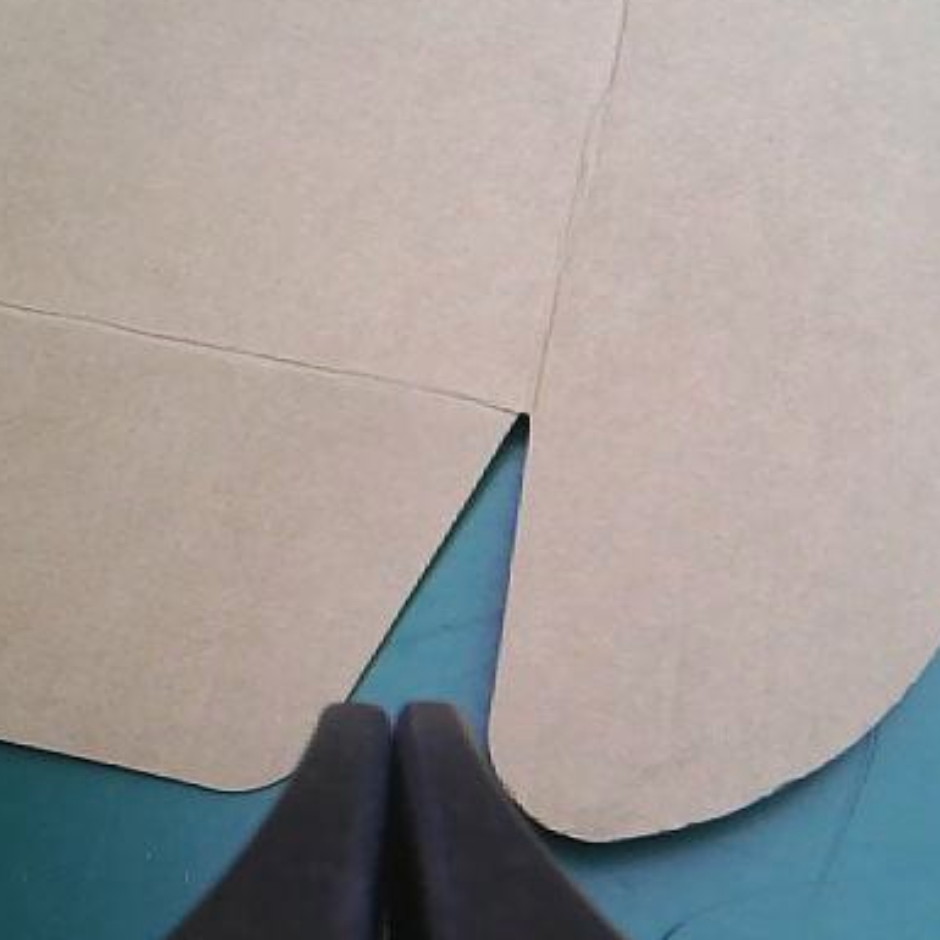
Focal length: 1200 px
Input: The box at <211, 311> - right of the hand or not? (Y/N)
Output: N.
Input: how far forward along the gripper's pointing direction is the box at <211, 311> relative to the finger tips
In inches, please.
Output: 6.1 in.
